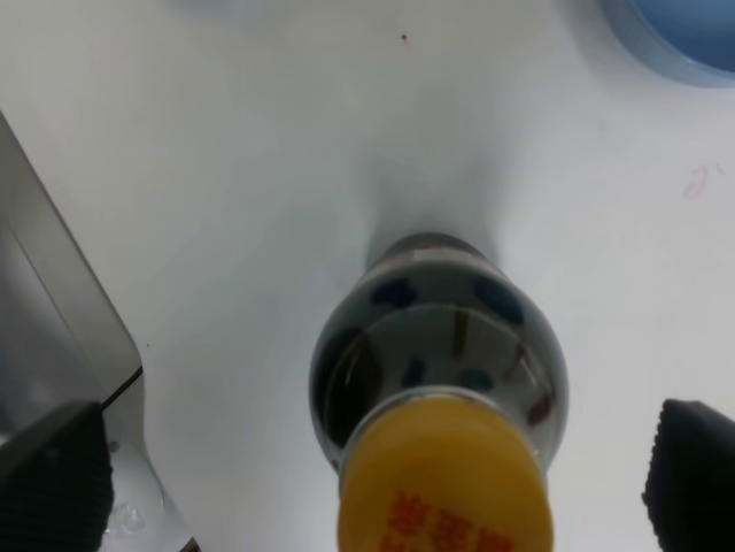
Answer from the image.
[INFO] fingertip centering move for the bottle at (442, 345): Right 0.5 in, then up 0.2 in.
